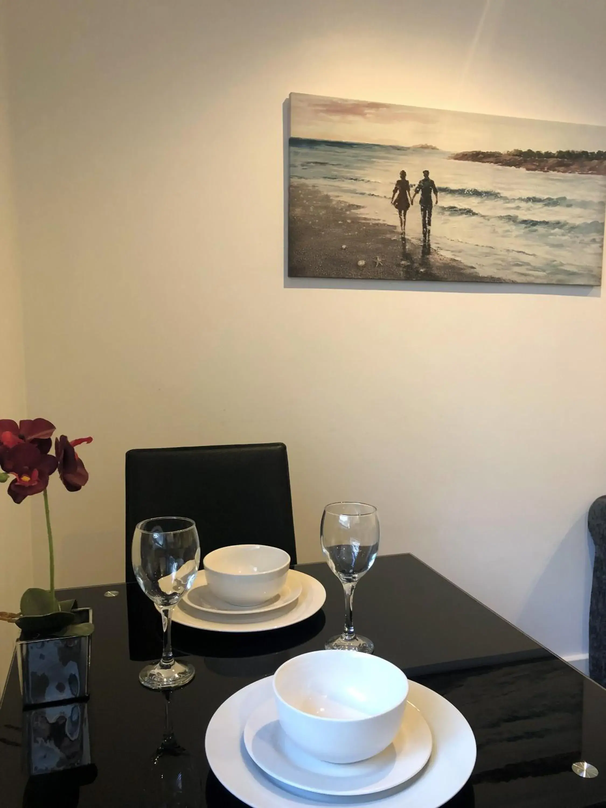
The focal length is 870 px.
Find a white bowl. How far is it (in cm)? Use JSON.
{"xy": [341, 704], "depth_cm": 99.7}
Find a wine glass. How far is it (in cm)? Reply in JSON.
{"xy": [166, 584], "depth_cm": 110.0}
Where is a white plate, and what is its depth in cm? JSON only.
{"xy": [334, 773], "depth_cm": 90.6}
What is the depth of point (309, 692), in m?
0.999
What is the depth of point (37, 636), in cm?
105.5
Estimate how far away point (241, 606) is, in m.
1.283
